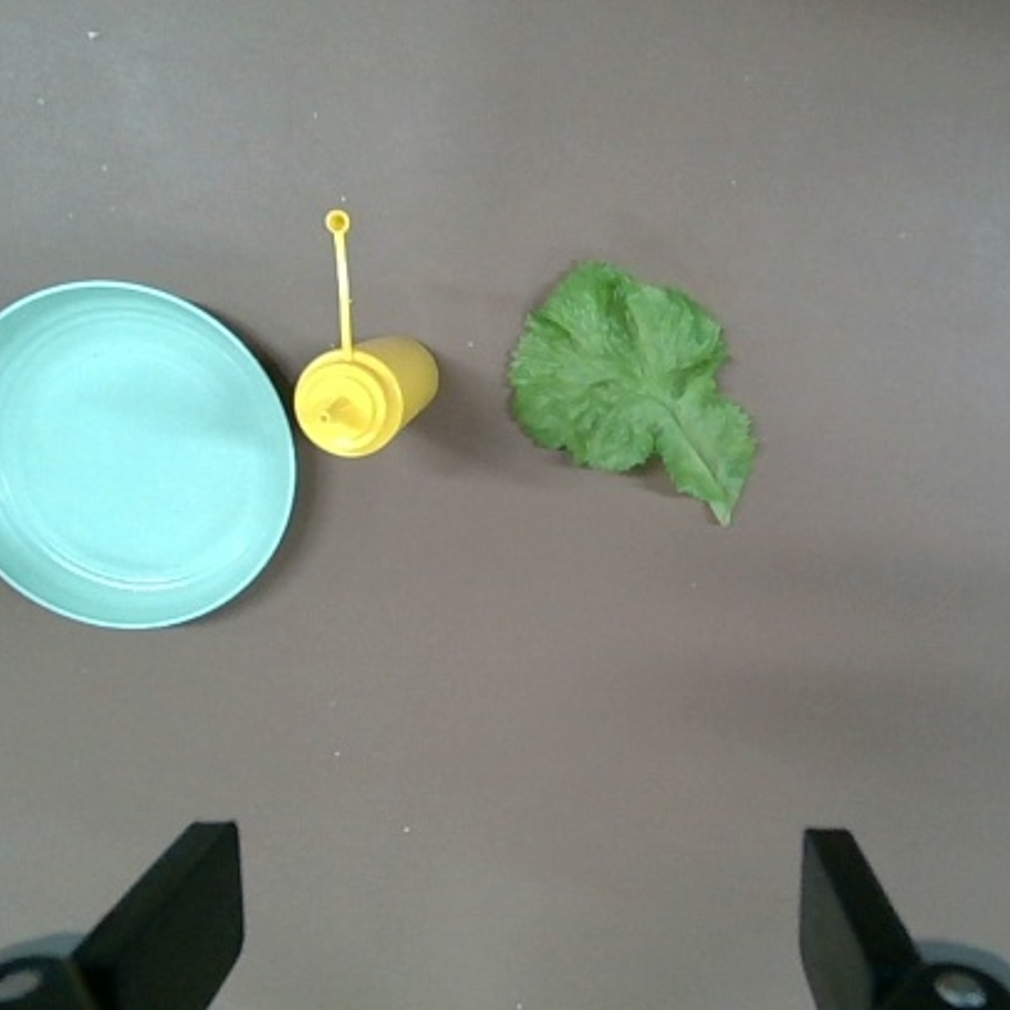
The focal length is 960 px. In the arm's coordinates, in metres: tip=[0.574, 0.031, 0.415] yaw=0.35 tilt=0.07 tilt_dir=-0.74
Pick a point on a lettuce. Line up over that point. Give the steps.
Lettuce: pixel (632, 379)
Where the gripper would land: (545, 481)
Offset right in the picture ≈ 0.051 m
Offset up in the picture ≈ 0.060 m
Picture right, in the arm's axes = (cos(yaw), sin(yaw)) = (cos(0.35), sin(0.35)) = (0.939, 0.343)
Picture up, in the arm's axes = (-sin(yaw), cos(yaw)) = (-0.343, 0.939)
Move = offset right · picture right + offset up · picture up = 0.051 · (0.939, 0.343) + 0.060 · (-0.343, 0.939) = (0.027, 0.074) m
Goal = tip + move = (0.574, 0.031) + (0.027, 0.074) = (0.601, 0.105) m
Length of the move = √(0.027² + 0.074²) = 0.079 m
Lined up before moving (within 0.02 m)? 0.079 ≥ 0.02, so no
